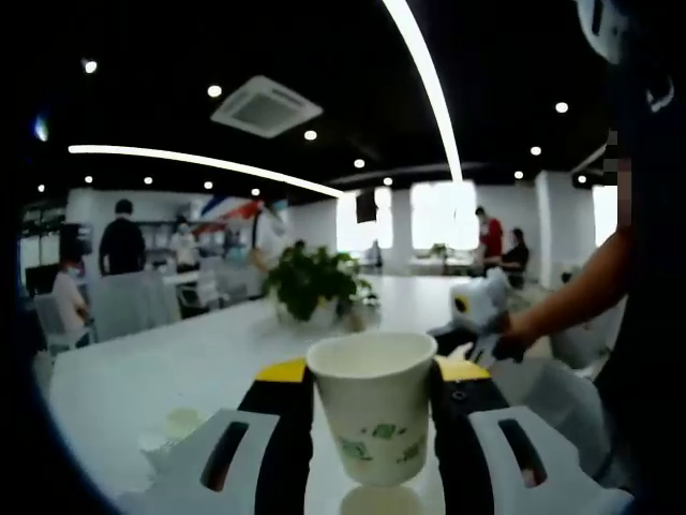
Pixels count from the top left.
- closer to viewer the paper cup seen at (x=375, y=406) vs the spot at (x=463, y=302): the paper cup seen at (x=375, y=406)
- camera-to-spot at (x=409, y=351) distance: 0.12 metres
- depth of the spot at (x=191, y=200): 3.86 metres
